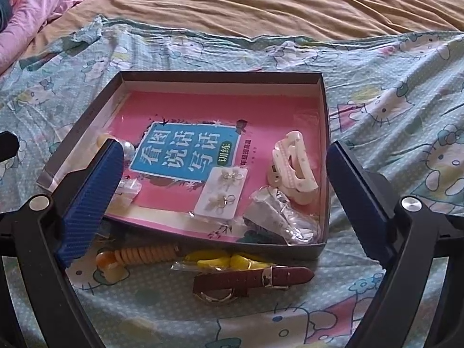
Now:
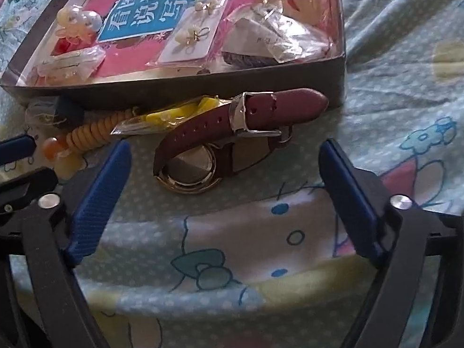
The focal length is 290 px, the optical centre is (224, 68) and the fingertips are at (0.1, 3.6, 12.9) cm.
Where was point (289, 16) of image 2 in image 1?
[294, 202]
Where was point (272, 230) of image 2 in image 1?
[270, 329]
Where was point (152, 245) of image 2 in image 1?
[196, 335]
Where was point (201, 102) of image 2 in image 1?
[233, 257]
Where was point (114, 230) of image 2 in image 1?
[165, 325]
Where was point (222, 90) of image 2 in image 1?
[247, 251]
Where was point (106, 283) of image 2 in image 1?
out of view
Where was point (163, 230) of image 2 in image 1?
[203, 327]
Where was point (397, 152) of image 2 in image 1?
[347, 292]
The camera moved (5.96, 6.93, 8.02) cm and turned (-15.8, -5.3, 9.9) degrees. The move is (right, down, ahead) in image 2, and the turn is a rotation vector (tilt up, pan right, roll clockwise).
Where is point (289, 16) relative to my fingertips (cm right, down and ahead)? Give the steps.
Match in image 1: (294, 202)
Lens distortion: too large to triangulate
Depth by eye: about 16.6 cm
Right of the camera = (x - centre x) * depth / focal length = (289 - 224) * 16.6 / 290 = 3.7 cm
Down from the camera = (y - centre y) * depth / focal length = (16 - 68) * 16.6 / 290 = -3.0 cm
From the fingertips = (right, down, depth) - fingertips = (3.7, -3.0, 16.6) - (0.1, 3.6, 12.9) = (3.6, -6.6, 3.7) cm
Between the fingers? no
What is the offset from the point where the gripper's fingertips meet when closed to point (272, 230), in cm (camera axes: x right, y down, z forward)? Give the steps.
Match in image 1: (270, 329)
Lens distortion: too large to triangulate
Depth by eye: about 10.9 cm
Right of the camera: about 2.0 cm
Down from the camera: about 7.0 cm
From the fingertips = (right, down, depth) - fingertips = (2.0, 7.0, 10.9) - (0.1, 3.6, 12.9) = (1.9, 3.4, -2.0) cm
Between the fingers? no
